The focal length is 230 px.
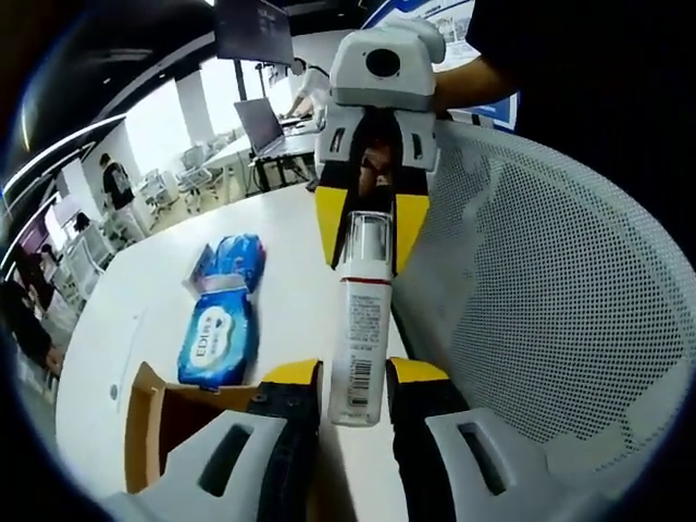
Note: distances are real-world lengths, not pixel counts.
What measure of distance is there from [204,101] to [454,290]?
5.583 m

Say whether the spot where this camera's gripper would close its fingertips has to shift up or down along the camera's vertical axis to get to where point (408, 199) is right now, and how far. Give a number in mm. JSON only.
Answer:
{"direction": "up", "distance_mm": 85}

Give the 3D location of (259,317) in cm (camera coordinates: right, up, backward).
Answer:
(-16.0, -9.7, -34.8)

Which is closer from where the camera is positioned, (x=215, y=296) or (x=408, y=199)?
(x=408, y=199)

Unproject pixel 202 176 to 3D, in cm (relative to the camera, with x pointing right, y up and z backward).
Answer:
(-242.4, 129.2, -287.6)

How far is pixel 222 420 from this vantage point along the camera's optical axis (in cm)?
5.0

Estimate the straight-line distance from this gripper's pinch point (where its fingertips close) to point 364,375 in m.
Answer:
0.023

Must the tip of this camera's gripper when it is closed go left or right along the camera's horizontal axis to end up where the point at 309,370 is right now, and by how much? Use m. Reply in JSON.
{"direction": "left", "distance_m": 0.018}

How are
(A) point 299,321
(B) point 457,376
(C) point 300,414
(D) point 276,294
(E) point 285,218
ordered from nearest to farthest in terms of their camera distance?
(C) point 300,414
(B) point 457,376
(A) point 299,321
(D) point 276,294
(E) point 285,218

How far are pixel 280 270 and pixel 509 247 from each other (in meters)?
0.384

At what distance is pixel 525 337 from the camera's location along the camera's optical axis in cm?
14.9

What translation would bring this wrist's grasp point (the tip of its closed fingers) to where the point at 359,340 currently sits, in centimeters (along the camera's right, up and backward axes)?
(0.4, 1.0, 1.6)

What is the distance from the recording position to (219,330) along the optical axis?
0.948 feet

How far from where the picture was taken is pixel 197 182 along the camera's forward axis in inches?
112.93

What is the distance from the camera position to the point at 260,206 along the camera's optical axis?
2.208 feet

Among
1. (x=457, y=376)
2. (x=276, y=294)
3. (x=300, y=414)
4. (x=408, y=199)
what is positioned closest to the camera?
(x=300, y=414)

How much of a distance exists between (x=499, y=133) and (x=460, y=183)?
0.076 meters

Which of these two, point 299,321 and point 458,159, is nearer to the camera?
point 458,159

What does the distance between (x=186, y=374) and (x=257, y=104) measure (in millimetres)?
996

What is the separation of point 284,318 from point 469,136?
0.358m

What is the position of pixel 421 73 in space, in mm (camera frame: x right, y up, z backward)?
(45, 126, -115)

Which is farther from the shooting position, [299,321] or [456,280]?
[299,321]

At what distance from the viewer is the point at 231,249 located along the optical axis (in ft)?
1.322

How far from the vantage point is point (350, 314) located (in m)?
0.112

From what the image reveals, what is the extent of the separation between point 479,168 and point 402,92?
123 millimetres

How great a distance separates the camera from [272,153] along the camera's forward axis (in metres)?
0.753

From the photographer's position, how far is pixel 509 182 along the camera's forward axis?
0.171 meters
